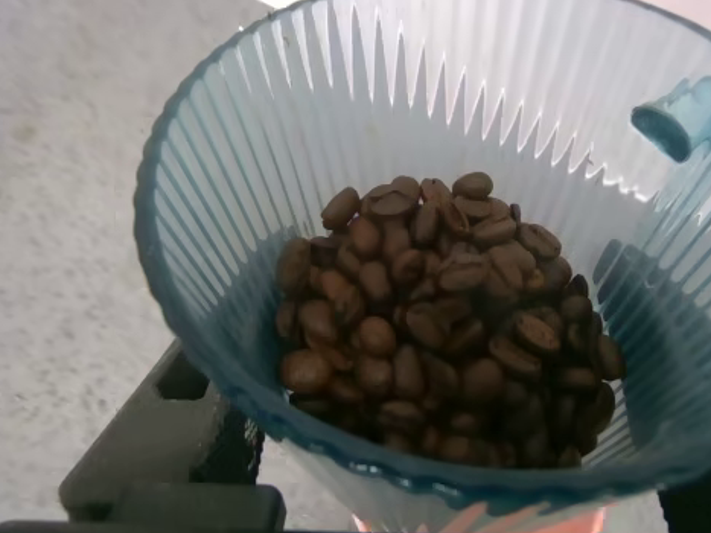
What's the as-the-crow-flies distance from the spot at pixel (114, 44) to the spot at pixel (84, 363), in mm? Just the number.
244

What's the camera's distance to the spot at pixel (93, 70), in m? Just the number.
0.386

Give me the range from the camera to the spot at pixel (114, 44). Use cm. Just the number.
39.8

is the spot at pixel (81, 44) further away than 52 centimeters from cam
no

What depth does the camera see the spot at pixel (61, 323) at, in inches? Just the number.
12.5

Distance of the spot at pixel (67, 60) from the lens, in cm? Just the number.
38.6

